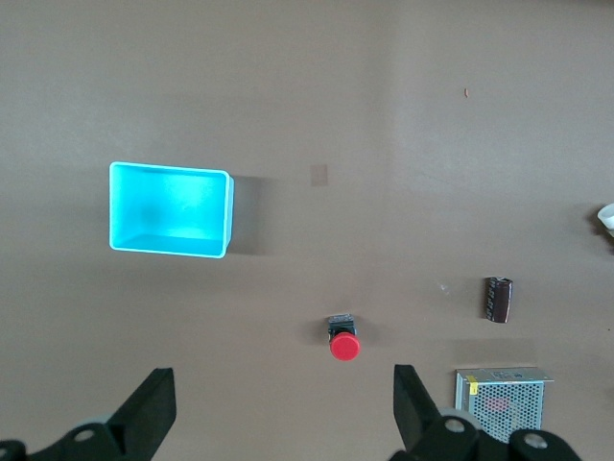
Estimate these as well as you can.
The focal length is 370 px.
- Before grasping the red button, does the gripper need to go left? Return a boolean.
- False
- How far is the red button from me, looking through this camera? No need to be exact.
- 48 cm.
